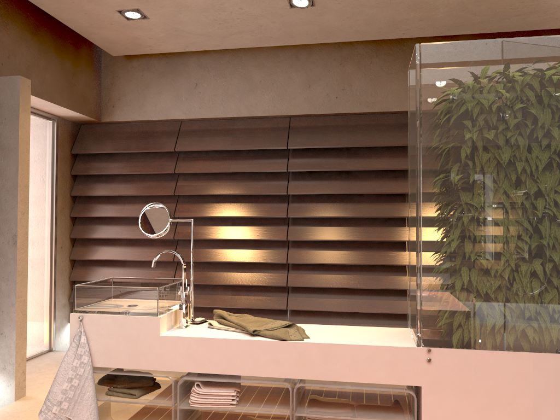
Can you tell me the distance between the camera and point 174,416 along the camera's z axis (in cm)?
208

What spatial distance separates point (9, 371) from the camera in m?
2.96

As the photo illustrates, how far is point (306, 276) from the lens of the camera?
13.1 ft

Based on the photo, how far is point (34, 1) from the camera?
3092 mm

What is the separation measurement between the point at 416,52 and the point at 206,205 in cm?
259

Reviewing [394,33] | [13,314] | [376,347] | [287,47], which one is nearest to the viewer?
[376,347]

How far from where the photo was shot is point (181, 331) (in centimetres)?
217

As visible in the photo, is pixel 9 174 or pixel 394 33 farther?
pixel 394 33

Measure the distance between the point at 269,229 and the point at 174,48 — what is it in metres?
1.67

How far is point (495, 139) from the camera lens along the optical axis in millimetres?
1867

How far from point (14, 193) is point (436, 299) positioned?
2.54 meters

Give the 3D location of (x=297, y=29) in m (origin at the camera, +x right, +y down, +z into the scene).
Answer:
(0.13, -1.31, 3.53)

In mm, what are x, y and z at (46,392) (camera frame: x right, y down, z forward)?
(-1493, 1171, 3105)

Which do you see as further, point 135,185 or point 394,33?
point 135,185

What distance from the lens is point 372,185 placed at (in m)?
3.90

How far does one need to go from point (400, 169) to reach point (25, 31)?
2.93 meters

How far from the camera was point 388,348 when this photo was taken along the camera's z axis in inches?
75.5

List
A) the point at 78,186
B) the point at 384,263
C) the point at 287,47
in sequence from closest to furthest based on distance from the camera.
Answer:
the point at 384,263 < the point at 287,47 < the point at 78,186

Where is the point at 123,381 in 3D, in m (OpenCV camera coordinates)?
(-0.72, 0.79, 2.23)

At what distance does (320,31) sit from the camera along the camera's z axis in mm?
3566

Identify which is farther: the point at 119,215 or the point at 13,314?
the point at 119,215

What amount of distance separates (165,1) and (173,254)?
203 cm

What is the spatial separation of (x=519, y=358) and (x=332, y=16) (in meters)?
2.45
